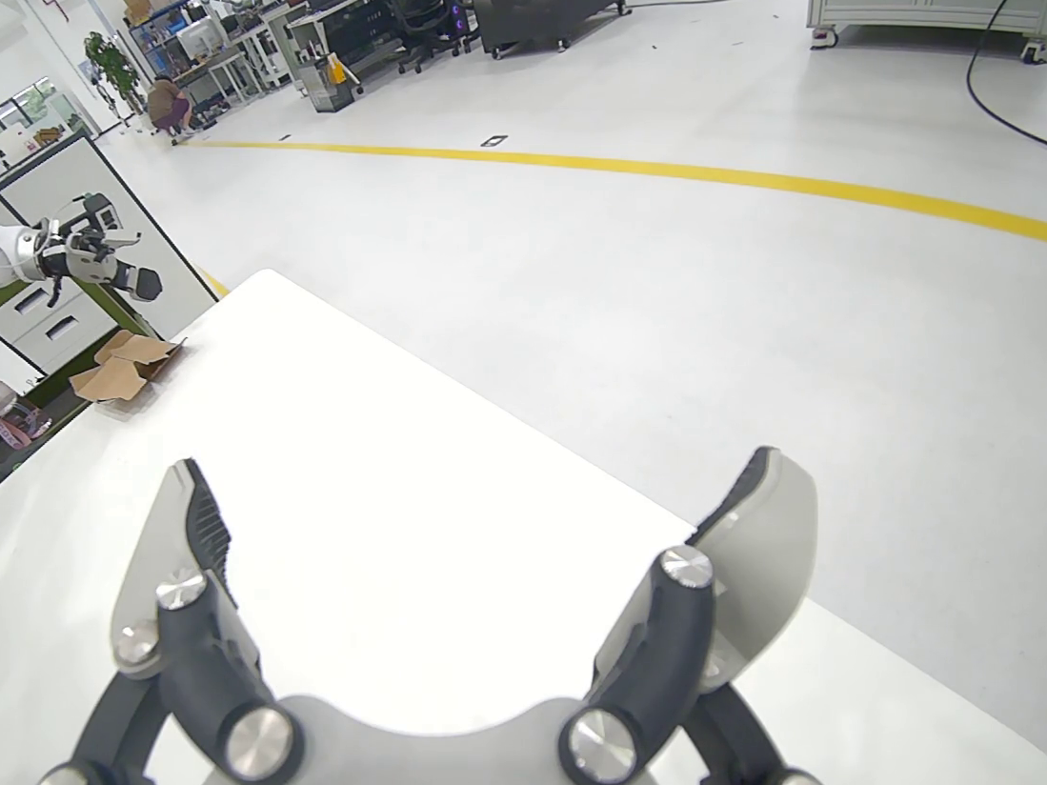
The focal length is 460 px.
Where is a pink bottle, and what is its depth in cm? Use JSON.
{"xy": [16, 419], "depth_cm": 103.4}
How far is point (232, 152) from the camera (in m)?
3.216
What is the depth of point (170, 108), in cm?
344.7
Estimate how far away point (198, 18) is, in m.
3.370
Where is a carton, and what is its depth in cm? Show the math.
Pixel: (130, 360)
Opposite edges: (89, 400), (151, 338)
Apparent span = √((151 − 89)² + (400 − 338)²) = 88 px
Actual span ≈ 12.5 cm
Depth = focal length × actual span / apparent span = 460 × 12.5 / 88 = 65.3 cm
